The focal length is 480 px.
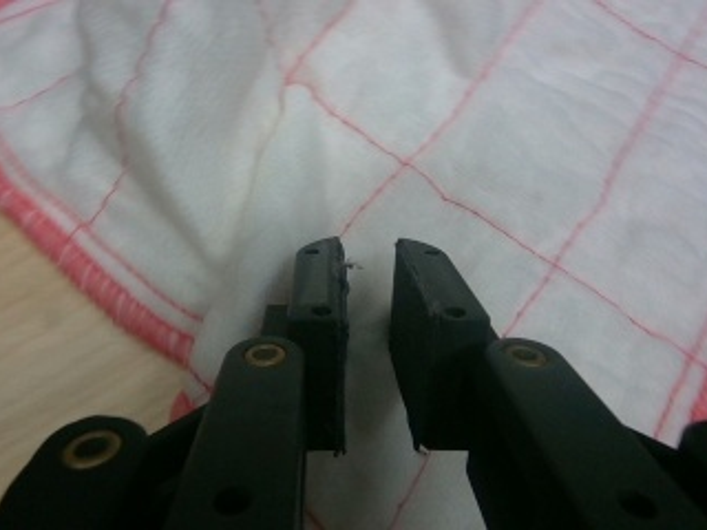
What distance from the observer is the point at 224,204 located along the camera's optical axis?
0.120 metres

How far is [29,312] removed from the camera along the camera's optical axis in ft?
0.340

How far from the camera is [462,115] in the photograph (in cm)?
13.9

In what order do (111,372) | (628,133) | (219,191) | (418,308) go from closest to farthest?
1. (418,308)
2. (111,372)
3. (219,191)
4. (628,133)

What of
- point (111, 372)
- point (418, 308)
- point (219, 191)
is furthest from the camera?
point (219, 191)

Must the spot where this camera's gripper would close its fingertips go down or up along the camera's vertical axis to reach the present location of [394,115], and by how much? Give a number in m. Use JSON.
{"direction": "up", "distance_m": 0.049}

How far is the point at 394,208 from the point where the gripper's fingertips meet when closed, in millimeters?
25

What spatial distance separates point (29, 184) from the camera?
0.381ft

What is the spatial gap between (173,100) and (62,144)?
3.2 cm

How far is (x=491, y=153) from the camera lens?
135 mm

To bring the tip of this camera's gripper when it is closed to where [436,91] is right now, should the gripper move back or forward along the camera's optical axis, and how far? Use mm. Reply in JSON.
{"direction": "forward", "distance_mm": 29}

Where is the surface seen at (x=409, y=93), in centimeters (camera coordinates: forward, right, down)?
(14.1, 1.6, -5.0)

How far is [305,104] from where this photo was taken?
0.446 feet

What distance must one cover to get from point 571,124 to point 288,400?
0.405 ft

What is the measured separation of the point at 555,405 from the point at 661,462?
0.016m

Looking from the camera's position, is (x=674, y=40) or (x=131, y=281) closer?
(x=131, y=281)

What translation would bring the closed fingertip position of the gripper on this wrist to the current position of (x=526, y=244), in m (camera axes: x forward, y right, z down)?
(0.013, 0.041, -0.012)

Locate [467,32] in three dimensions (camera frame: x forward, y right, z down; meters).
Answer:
(0.153, 0.036, -0.074)

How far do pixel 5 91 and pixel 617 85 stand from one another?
18.0cm

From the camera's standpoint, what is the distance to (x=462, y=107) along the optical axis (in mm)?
141

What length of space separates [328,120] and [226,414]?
97 millimetres

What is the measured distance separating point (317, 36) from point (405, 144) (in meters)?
0.046

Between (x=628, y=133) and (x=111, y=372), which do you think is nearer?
(x=111, y=372)

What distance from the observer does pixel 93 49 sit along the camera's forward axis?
0.446 ft

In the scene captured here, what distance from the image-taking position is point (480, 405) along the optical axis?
0.069 m

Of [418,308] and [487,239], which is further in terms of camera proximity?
[487,239]

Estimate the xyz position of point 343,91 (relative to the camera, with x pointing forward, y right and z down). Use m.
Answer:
(0.139, -0.003, -0.050)
